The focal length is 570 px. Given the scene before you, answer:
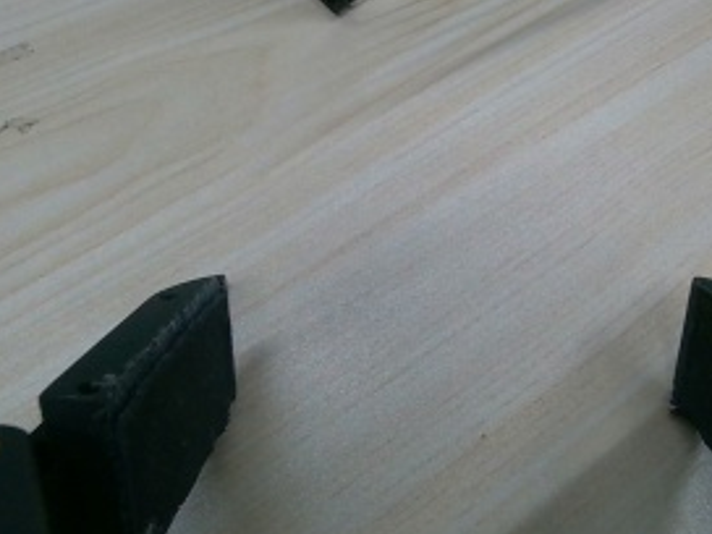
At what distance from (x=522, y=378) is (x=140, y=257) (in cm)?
7.5

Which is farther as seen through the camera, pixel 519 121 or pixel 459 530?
pixel 519 121

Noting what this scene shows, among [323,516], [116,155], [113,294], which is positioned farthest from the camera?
[116,155]

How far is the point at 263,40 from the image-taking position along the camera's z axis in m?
0.154

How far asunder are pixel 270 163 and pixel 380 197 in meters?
0.028

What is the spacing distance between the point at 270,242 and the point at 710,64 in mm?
122

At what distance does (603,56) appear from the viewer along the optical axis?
0.471ft

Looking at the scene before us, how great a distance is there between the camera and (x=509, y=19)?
0.500 feet

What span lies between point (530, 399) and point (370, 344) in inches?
1.25

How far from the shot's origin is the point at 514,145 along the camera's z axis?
0.430 ft

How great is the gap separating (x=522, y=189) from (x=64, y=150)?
0.356 feet

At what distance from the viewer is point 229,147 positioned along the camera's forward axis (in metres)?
0.137

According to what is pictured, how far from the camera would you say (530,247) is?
0.118 m

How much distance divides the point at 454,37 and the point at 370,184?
0.175ft

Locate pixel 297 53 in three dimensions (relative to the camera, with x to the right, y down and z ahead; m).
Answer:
(-0.015, -0.056, 0.151)

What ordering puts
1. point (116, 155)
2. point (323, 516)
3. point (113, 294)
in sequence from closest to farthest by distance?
point (323, 516) < point (113, 294) < point (116, 155)

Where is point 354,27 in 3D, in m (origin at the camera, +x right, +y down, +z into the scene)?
(0.000, -0.065, 0.154)

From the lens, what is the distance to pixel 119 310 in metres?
0.105

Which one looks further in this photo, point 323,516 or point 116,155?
point 116,155

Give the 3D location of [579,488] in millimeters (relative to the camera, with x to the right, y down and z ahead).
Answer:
(39, 38, 95)

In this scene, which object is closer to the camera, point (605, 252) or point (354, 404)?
point (354, 404)

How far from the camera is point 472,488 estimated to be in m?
0.097

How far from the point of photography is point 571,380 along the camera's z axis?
0.339 feet
